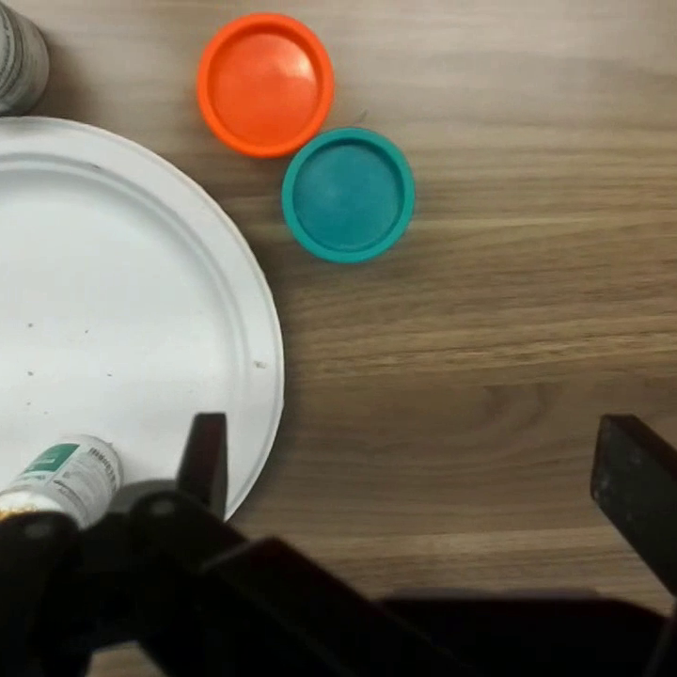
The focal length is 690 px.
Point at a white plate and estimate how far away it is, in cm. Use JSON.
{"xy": [39, 307], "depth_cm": 32.6}
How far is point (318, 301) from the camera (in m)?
0.326
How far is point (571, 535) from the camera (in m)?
0.348
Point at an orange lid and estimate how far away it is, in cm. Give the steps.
Location: (265, 76)
Edges: (196, 85), (333, 85)
Apparent size = 333 - 196 = 137 px
True size ≈ 5.0 cm
Distance = focal length × true size / apparent size = 690 × 5.0 / 137 = 25.2 cm
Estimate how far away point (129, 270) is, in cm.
32.1
